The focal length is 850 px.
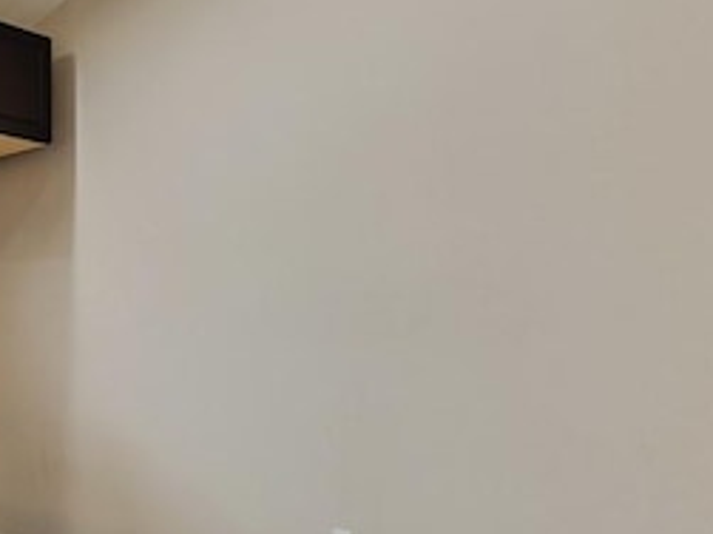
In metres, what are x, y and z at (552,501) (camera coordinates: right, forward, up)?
(0.52, 2.25, -0.64)

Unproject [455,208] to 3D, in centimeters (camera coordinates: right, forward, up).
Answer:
(28, 249, 16)

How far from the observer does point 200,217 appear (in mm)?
3115

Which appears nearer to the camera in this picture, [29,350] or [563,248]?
[563,248]

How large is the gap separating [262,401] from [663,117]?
1531 millimetres

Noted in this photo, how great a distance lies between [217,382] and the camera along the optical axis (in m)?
3.01

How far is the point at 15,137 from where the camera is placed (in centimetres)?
351

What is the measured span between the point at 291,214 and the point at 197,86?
27.1 inches

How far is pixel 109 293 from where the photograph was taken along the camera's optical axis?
134 inches

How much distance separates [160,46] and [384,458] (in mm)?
1811

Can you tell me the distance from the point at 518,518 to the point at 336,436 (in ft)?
2.15

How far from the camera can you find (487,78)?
247cm

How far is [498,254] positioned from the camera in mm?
2407

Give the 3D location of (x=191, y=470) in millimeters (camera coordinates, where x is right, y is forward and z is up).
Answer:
(-615, 3058, -759)

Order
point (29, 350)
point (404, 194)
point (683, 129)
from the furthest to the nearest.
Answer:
point (29, 350), point (404, 194), point (683, 129)

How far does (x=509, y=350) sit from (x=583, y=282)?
10.8 inches

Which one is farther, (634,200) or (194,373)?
(194,373)

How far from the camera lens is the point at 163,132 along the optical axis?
3265mm

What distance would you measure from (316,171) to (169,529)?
4.78ft

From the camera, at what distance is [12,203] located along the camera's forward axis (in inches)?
152

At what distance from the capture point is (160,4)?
10.9 feet

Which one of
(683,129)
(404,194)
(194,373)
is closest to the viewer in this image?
(683,129)

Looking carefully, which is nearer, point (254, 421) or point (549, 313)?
point (549, 313)
